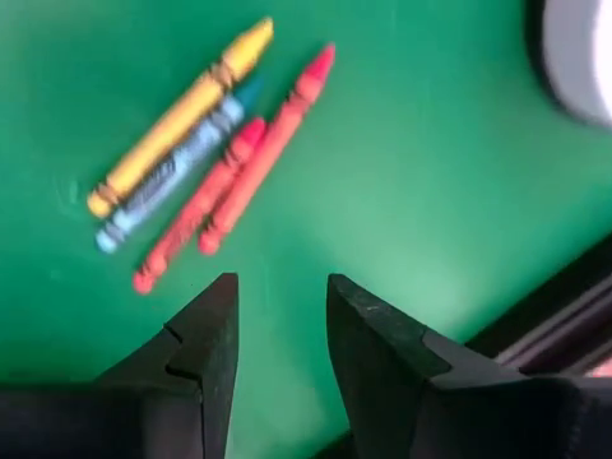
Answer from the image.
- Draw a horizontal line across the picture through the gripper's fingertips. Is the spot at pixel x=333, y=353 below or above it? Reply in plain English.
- The spot at pixel x=333, y=353 appears below the gripper's fingertips in the picture.
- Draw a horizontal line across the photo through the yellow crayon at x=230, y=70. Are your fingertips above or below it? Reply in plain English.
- In the photo, the fingertips are below the yellow crayon at x=230, y=70.
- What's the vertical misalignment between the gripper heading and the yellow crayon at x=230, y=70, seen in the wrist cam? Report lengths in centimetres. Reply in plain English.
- Shift 5.6 centimetres up to line up.
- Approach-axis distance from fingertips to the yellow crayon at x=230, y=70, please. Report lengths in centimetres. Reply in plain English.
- 6.0 centimetres more.
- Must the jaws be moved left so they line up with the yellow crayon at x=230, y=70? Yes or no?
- yes
